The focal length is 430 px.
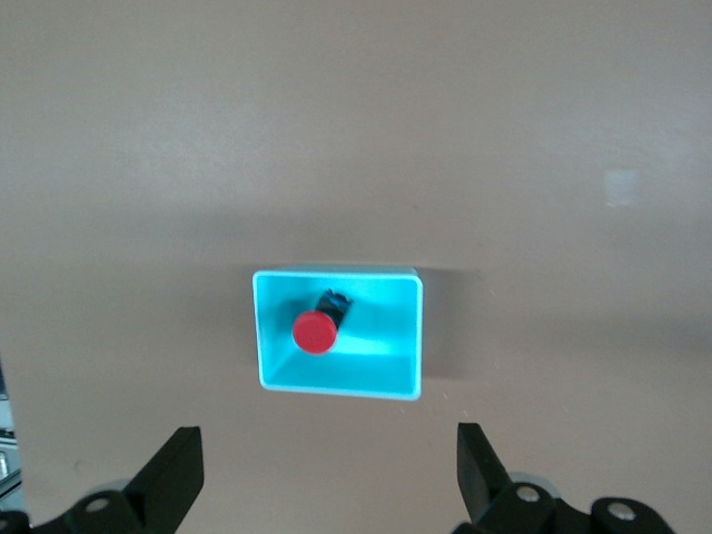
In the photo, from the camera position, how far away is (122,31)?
0.414 m

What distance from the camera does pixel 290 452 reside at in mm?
483

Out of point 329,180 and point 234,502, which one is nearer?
point 329,180

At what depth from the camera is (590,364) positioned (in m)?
0.404

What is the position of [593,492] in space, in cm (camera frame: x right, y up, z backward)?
(23.6, -22.2, -43.1)

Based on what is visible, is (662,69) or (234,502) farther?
(234,502)

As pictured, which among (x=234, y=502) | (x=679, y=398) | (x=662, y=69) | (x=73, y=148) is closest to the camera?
(x=662, y=69)

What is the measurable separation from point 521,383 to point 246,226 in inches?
12.33

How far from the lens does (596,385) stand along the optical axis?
1.337 ft

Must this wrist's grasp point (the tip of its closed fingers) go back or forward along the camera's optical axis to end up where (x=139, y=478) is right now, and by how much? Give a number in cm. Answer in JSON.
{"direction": "back", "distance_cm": 4.8}

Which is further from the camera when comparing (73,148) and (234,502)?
(234,502)

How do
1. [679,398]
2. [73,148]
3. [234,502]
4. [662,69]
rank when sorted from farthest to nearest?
[234,502] → [73,148] → [679,398] → [662,69]

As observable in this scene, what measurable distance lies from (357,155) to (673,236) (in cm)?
28.5

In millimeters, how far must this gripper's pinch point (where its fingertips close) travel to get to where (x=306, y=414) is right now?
323

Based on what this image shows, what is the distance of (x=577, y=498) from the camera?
43.5cm

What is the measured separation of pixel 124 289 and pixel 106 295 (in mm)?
25

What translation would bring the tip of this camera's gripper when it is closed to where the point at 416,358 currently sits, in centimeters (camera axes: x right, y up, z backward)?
(5.8, -1.1, -19.8)

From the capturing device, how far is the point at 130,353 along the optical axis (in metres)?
0.492

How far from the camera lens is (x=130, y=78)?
42.3cm

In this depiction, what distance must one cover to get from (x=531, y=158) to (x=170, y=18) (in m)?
0.358

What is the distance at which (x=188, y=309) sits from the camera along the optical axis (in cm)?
46.7

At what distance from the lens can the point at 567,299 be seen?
0.395 meters

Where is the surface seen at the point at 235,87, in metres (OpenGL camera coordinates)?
(-0.118, 0.175, -0.407)

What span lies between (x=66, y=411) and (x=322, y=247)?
392 mm

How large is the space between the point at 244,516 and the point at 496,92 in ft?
1.761

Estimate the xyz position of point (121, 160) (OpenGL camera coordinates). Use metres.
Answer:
(-0.246, 0.115, -0.443)

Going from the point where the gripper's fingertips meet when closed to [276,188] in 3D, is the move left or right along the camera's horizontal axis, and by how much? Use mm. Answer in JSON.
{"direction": "left", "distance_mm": 71}
